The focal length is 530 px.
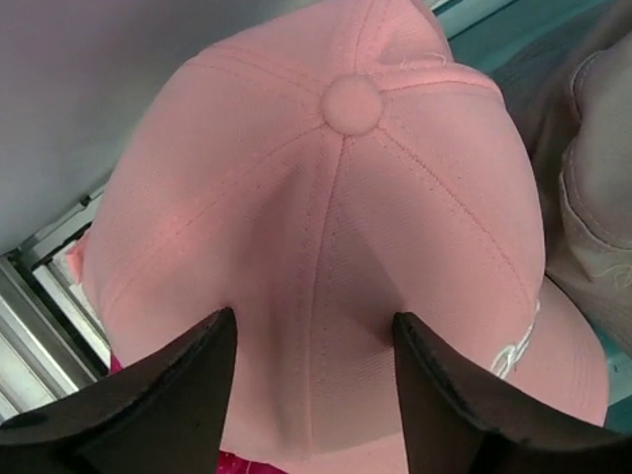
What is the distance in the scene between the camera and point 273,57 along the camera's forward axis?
135mm

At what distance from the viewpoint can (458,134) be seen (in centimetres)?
14.2

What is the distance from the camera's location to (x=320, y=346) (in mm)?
143

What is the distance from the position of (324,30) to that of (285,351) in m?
0.086

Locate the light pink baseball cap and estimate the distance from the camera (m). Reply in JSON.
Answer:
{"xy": [338, 199], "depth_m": 0.132}

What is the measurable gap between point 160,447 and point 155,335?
7.4 centimetres

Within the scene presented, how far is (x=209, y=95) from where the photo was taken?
0.451ft

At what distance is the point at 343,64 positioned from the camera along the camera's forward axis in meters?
0.133

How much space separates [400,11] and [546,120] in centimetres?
9.6

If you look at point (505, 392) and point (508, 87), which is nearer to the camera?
point (505, 392)

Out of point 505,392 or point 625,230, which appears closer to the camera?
point 505,392

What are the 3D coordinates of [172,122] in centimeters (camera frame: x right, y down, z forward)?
(-3.7, -3.0, 14.0)

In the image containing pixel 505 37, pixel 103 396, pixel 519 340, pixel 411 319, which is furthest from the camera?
pixel 505 37

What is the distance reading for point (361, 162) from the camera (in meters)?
0.131

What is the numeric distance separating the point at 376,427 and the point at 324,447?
17 millimetres

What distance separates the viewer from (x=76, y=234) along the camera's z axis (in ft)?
1.167

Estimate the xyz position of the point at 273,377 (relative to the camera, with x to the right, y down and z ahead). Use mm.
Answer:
(-12, 40, 150)

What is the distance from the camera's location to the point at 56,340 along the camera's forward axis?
1.179 ft
